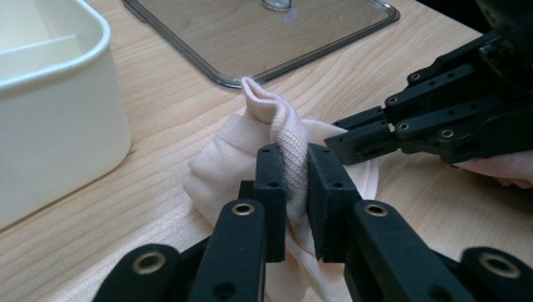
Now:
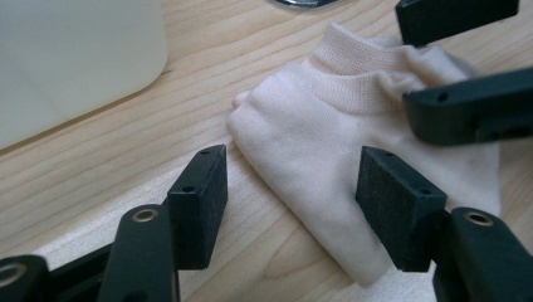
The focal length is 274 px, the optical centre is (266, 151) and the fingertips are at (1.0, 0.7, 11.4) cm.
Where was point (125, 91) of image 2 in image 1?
[96, 175]
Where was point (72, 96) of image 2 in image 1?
[51, 186]
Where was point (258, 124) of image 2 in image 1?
[202, 189]
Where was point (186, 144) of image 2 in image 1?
[150, 213]
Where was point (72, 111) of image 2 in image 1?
[50, 197]
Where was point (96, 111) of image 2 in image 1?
[70, 194]
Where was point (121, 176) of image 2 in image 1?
[94, 248]
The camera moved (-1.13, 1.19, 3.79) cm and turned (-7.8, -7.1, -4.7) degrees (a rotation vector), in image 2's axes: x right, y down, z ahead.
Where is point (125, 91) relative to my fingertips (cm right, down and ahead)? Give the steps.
In image 1: (96, 175)
Lens distortion: small
With the camera's turn undone = (96, 175) rotated by (7.8, 7.1, 4.7) degrees = (140, 125)
Disparity in y = 125 - 91 = 34 px
Pixels from centre = 125 - 151 = -26 px
Depth = (focal length * move down - pixels from centre * move ahead) / disparity = (274 * 1.19 - (-26) * 3.79) / 34 = (326.06 - (-98.54)) / 34 = 424.6 / 34 = 12.5 cm
Right of the camera = (x - centre x) * depth / focal length = (125 - 266) * 12.5 / 274 = -6.4 cm
Down from the camera = (y - centre y) * depth / focal length = (91 - 151) * 12.5 / 274 = -2.7 cm
From the fingertips = (right, down, depth) - fingertips = (-6.4, -2.7, 12.5) - (1.0, 0.7, 11.4) = (-7.4, -3.4, 1.1) cm
Would the fingertips close on that exact spot? no
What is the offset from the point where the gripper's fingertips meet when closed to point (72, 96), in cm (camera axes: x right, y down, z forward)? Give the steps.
In image 1: (51, 186)
Lens distortion: small
With the camera's turn undone = (51, 186) rotated by (7.8, 7.1, 4.7) degrees = (101, 132)
Disparity in y = 132 - 96 = 36 px
Pixels from centre = 132 - 151 = -19 px
Depth = (focal length * move down - pixels from centre * move ahead) / disparity = (274 * 1.19 - (-19) * 3.79) / 36 = (326.06 - (-72.01)) / 36 = 398.07 / 36 = 11.1 cm
Right of the camera: about -8.0 cm
Down from the camera: about -2.3 cm
From the fingertips = (right, down, depth) - fingertips = (-8.0, -2.3, 11.1) - (1.0, 0.7, 11.4) = (-9.0, -3.0, -0.3) cm
Would the fingertips close on that exact spot? no
